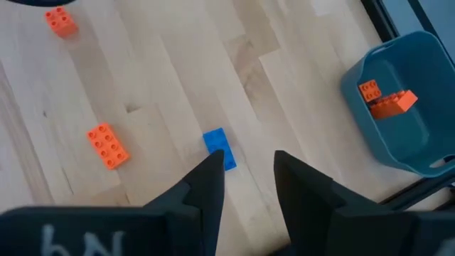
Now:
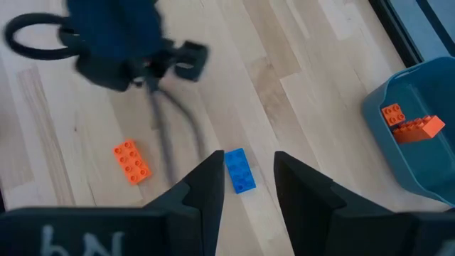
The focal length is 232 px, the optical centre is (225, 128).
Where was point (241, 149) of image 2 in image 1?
[221, 129]
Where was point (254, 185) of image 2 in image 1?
[234, 165]
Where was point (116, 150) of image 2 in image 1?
[90, 134]
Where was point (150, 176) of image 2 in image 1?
[127, 159]
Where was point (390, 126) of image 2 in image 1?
[367, 102]
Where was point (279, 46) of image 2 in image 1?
[257, 23]
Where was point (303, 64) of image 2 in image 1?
[283, 41]
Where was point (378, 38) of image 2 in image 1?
[356, 13]
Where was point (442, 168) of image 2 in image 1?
[414, 141]
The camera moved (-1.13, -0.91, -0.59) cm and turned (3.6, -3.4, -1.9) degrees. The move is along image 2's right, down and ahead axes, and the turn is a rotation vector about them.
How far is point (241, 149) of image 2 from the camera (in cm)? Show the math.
Match in image 1: (221, 129)
Lens distortion: small
With the camera's turn undone = (221, 129) rotated by (-3.6, 3.4, 1.9) degrees = (235, 144)
Parallax in x = 235 - 241 = -6 px, too small to triangulate
Depth ≈ 36.5 cm
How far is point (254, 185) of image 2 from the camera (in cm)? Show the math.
Match in image 1: (234, 165)
Lens distortion: small
With the camera's turn undone = (234, 165) rotated by (-3.6, 3.4, 1.9) degrees = (247, 181)
Parallax in x = 247 - 254 = -7 px, too small to triangulate
Depth ≈ 35.3 cm
